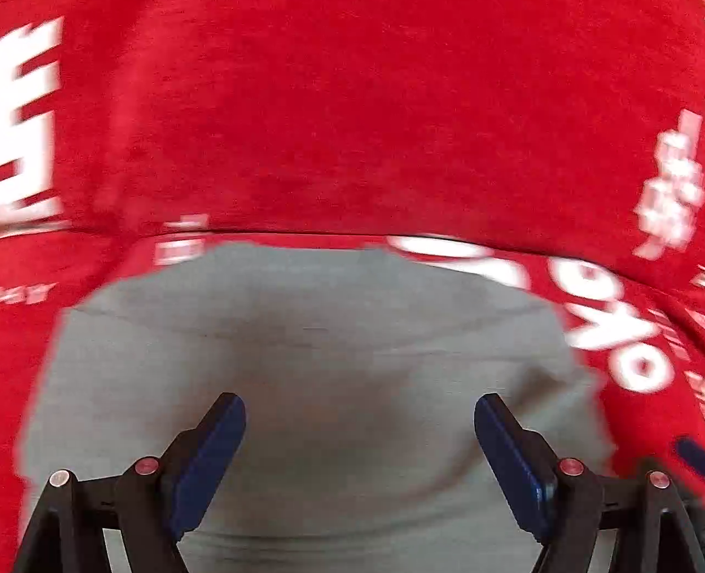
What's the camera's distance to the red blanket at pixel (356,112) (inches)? 9.4 in.
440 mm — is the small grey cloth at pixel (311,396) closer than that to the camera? Yes.
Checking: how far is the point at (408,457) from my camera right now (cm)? 20.6 cm.
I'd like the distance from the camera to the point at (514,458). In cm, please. 8.1 cm.
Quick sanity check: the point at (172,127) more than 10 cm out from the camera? Yes.
